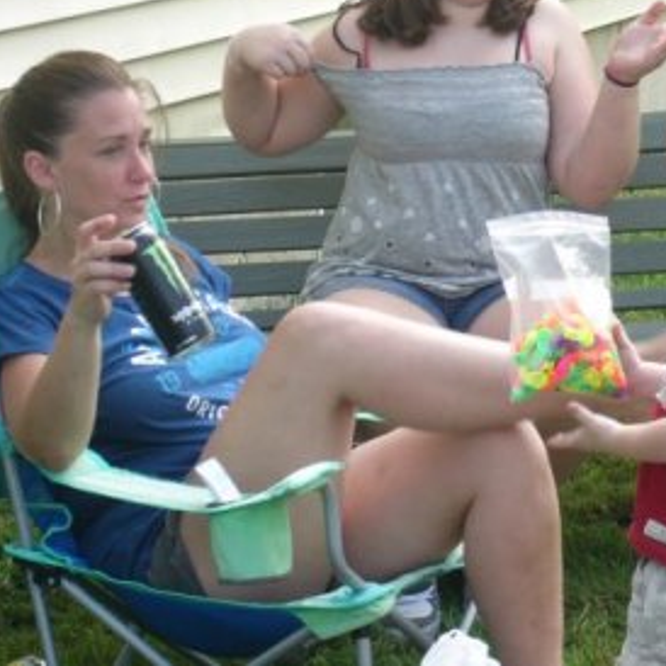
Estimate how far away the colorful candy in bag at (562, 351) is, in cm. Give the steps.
Edge pixels: (513, 360), (621, 360)
True size ≈ 15.2 cm
Size in pixels = 621 - 513 = 108 px
Focal length ≈ 2210 px
Depth = focal length · true size / size in pixels = 2210 · 15.2 / 108 = 311.0 cm
